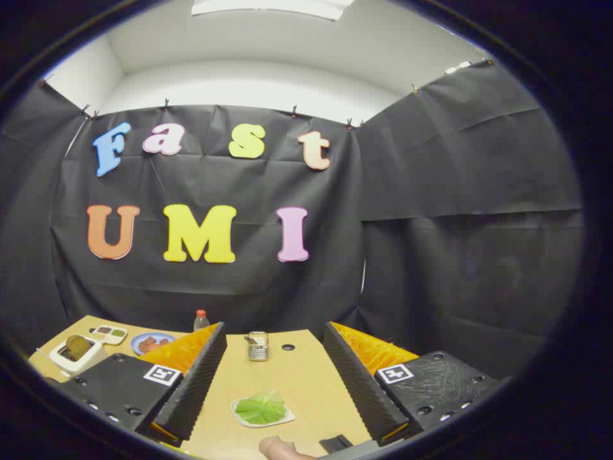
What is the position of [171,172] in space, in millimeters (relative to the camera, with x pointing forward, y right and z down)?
(821, -656, -335)

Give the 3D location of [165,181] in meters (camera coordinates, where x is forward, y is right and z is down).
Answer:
(0.811, -0.681, -0.281)

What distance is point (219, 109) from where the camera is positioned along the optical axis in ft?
2.945

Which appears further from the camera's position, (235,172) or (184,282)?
(235,172)

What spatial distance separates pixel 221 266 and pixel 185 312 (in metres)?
0.337

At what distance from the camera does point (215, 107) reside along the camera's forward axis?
88.4 centimetres

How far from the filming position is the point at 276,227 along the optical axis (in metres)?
1.007

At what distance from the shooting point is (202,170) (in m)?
0.884

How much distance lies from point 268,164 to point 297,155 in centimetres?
17.1

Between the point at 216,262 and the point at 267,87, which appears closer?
the point at 216,262

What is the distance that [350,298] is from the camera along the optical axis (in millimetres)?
1064

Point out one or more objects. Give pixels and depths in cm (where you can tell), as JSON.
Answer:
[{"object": "bottle", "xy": [200, 320], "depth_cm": 55.2}, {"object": "small tray", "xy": [108, 334]}, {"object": "metal can", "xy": [258, 345], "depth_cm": 61.7}, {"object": "table", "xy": [304, 377], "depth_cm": 51.4}, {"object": "blue plate", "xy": [152, 343], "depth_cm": 50.9}, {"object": "white tray", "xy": [240, 418]}]

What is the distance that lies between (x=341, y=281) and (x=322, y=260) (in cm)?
16.7

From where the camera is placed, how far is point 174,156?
2.705 ft

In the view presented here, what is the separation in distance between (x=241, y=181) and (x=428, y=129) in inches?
36.27

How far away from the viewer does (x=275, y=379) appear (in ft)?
1.599

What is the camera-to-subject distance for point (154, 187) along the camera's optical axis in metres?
0.788
